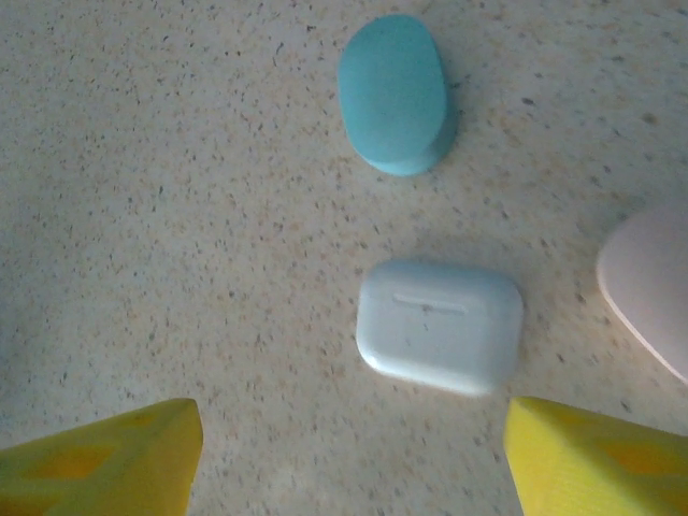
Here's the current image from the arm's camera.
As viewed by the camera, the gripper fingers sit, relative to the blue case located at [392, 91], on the left.
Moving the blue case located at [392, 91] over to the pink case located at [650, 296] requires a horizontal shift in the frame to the right.
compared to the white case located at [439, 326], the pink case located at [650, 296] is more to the right in this shot.
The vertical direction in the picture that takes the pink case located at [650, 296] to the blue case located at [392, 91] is up.
